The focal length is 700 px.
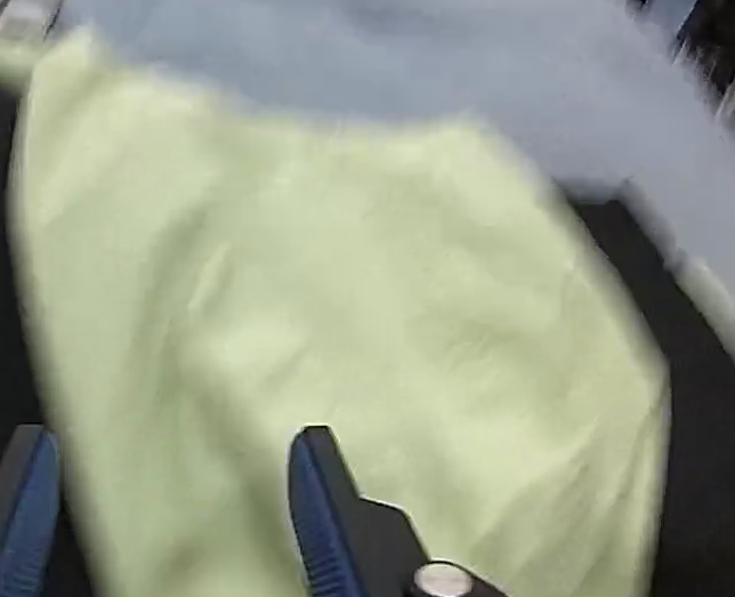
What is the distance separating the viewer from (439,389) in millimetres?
219

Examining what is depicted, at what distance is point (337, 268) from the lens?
233 mm

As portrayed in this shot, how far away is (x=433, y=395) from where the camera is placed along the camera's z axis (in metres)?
0.216

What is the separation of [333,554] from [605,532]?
0.499 feet

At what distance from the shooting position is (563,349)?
252 mm

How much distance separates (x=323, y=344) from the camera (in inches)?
8.34

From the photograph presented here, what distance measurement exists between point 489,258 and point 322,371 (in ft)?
0.306

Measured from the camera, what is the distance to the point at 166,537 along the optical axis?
15.4 centimetres

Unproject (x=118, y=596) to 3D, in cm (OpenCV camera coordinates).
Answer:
(-5.2, 6.8, 13.9)

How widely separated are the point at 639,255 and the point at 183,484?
1.135 feet

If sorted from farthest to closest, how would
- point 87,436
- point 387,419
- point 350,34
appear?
point 350,34, point 387,419, point 87,436

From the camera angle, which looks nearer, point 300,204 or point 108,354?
point 108,354

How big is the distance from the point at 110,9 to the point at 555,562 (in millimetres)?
391

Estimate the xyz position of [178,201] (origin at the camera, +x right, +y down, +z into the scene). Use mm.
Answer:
(-60, -31, 218)

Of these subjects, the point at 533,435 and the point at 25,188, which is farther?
the point at 533,435

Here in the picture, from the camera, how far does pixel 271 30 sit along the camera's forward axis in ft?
1.496

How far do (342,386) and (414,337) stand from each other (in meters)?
0.035

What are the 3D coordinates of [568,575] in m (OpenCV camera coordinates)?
(0.065, 0.082, 0.196)

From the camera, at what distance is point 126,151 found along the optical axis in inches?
8.46

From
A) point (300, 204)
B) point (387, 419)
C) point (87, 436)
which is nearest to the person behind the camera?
point (87, 436)

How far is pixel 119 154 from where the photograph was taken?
212mm

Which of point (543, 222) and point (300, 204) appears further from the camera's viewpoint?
point (543, 222)

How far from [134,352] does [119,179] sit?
60 millimetres
